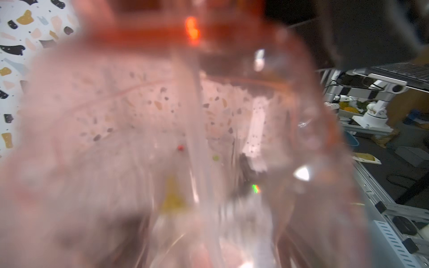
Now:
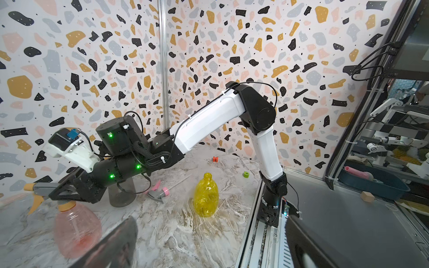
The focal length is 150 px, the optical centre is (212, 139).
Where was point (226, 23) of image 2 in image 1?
out of view
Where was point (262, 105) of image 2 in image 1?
moved
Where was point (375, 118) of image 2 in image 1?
[336, 81]
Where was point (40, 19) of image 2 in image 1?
out of view
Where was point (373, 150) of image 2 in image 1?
[329, 109]
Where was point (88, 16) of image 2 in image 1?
out of view
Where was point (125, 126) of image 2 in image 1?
moved
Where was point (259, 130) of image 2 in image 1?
moved
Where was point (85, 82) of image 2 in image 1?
out of view
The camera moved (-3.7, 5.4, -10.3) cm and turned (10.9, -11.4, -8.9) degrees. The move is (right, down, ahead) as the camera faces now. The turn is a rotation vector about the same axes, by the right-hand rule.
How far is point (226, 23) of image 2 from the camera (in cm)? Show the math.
Match in image 1: out of view, so can't triangulate
Depth ~ 74.8 cm
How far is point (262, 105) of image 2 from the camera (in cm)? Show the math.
Match in image 1: it moved, so can't triangulate
Depth ~ 35.3 cm
